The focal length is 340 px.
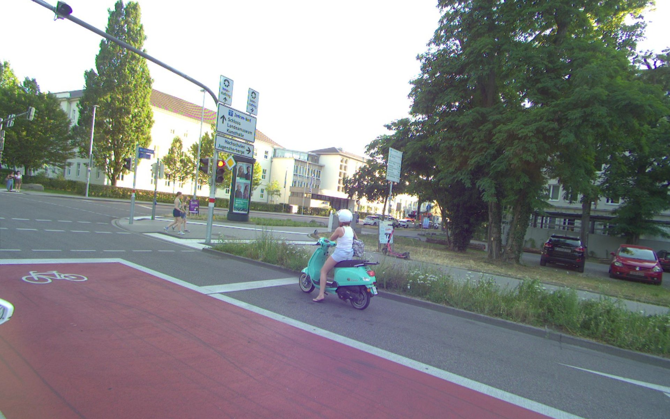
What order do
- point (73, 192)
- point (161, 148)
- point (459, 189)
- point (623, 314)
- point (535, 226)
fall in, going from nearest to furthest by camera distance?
point (623, 314) < point (459, 189) < point (535, 226) < point (73, 192) < point (161, 148)

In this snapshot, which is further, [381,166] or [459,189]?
[381,166]

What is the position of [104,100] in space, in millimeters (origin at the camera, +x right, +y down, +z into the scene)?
(-24951, -12271, 37044)

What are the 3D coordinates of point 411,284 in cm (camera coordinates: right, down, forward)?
(173, 146, 790)

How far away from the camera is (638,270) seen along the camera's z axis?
14.9 meters

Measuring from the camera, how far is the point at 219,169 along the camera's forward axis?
47.8m

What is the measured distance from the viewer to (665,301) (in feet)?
30.5

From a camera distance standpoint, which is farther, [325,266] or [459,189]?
[459,189]

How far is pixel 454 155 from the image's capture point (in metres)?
15.9

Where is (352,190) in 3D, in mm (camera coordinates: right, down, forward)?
(1784, -2982, 37958)

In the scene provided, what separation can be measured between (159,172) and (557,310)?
65.3 feet

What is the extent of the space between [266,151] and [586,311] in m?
73.4

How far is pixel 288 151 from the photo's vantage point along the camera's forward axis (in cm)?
7760

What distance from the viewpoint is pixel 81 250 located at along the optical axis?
838 centimetres

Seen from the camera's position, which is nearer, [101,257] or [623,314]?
[623,314]

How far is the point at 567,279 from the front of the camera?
12325 millimetres

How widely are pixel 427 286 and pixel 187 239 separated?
9.57 meters

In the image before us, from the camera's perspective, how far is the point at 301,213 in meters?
59.2

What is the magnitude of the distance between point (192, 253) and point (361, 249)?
6.12 meters

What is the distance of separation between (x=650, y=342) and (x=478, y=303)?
2.60 m

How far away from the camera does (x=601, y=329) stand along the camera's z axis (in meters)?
5.83

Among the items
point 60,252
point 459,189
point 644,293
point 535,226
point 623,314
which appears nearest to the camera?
point 623,314

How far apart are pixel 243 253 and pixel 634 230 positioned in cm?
2934
